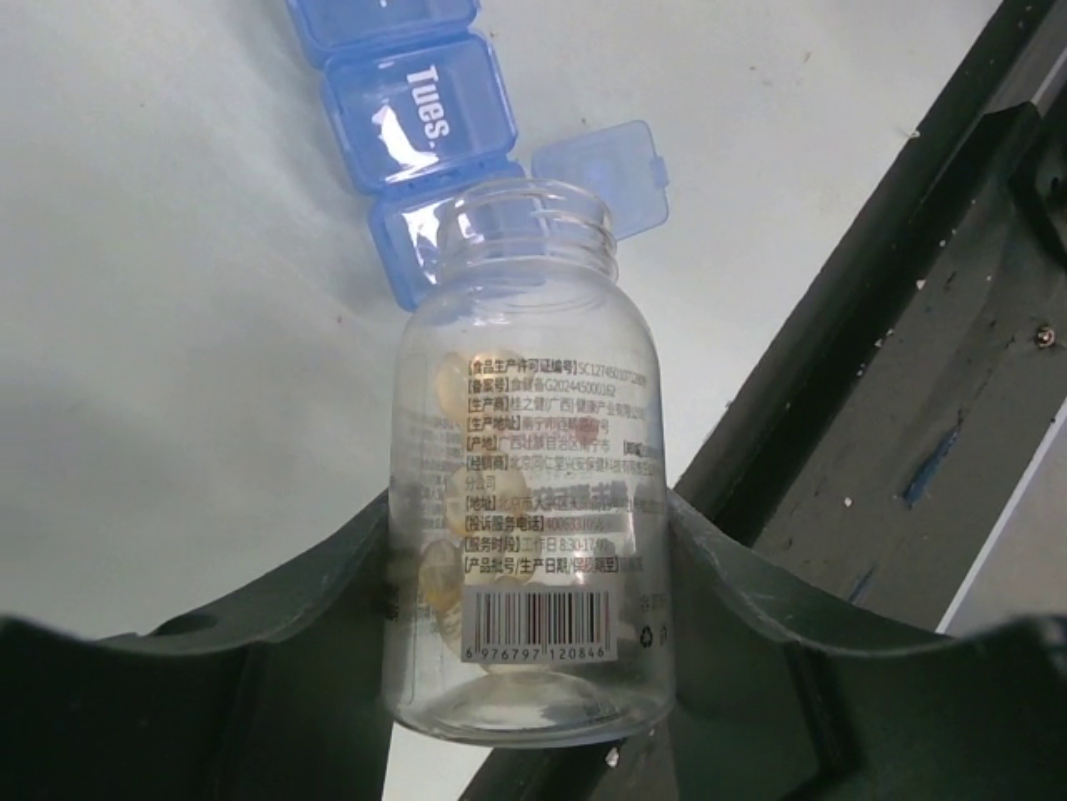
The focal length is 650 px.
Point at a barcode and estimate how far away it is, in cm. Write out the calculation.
Pixel: (564, 624)
Edges: (462, 625), (612, 625)
Apparent size = 612 - 462 = 150 px
Actual size: about 2.3 cm
Depth = focal length * actual size / apparent size = 650 * 2.3 / 150 = 10.0 cm
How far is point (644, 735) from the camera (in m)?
0.226
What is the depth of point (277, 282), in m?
0.156
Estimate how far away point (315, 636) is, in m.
0.077
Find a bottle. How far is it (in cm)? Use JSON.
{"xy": [527, 629], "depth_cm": 10.0}
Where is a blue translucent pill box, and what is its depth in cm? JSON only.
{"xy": [417, 104], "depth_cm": 14.6}
